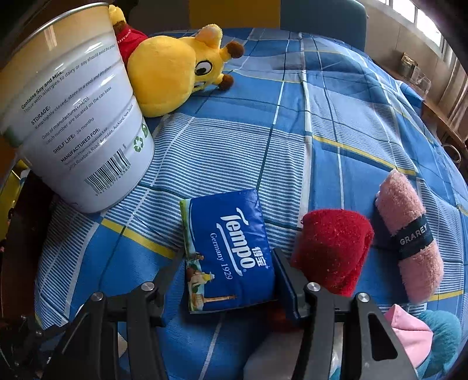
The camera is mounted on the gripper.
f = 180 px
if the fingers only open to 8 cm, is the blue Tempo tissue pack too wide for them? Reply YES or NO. NO
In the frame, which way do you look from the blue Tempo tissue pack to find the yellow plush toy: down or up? up
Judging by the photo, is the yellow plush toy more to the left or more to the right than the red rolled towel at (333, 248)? left
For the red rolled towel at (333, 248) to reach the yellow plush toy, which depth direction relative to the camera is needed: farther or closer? farther
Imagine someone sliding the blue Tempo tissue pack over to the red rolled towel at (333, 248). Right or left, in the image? right
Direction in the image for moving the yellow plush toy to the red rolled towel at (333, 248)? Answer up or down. down
